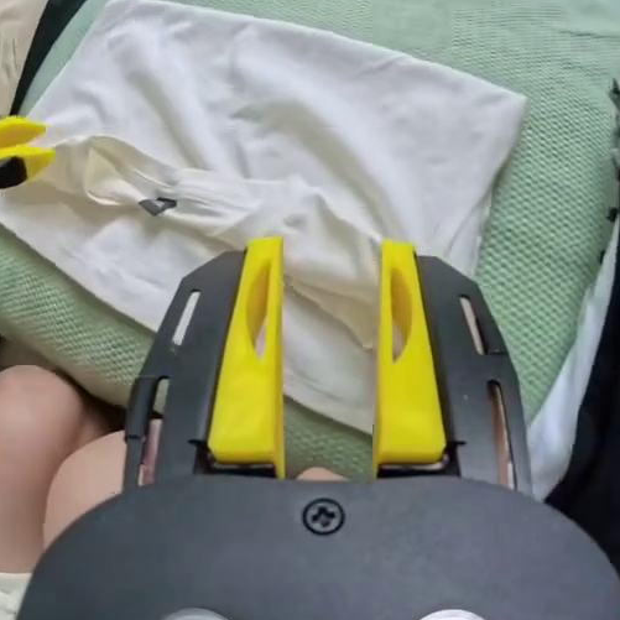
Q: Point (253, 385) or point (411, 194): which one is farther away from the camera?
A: point (411, 194)
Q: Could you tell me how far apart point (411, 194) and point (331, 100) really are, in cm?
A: 10
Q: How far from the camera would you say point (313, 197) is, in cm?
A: 22
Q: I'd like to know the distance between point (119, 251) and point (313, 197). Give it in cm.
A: 16
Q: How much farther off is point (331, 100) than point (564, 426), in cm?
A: 6
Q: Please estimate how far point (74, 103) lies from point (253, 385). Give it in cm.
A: 37
